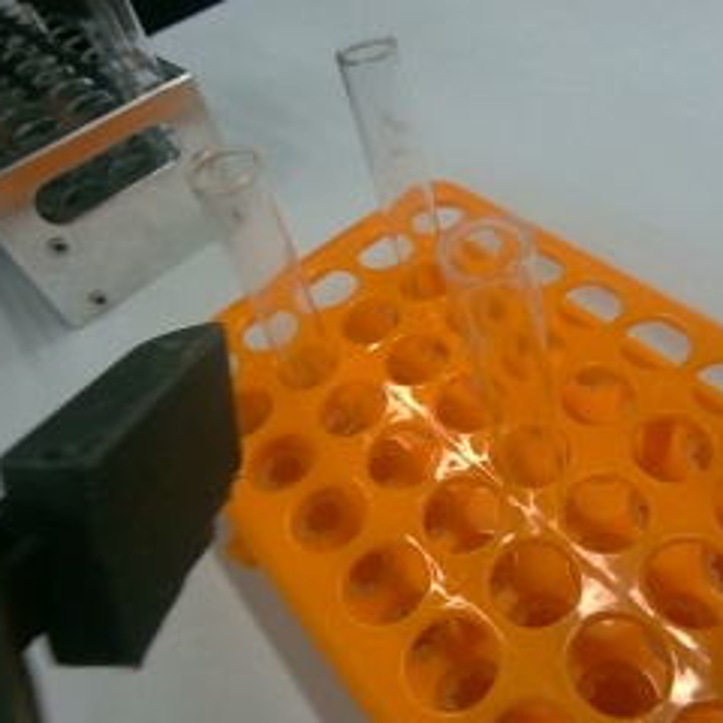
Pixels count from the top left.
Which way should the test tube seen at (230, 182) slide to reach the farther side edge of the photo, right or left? Right.
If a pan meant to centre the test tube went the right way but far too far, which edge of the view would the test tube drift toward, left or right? Right.
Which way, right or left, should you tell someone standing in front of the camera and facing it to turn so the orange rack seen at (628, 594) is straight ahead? Left.
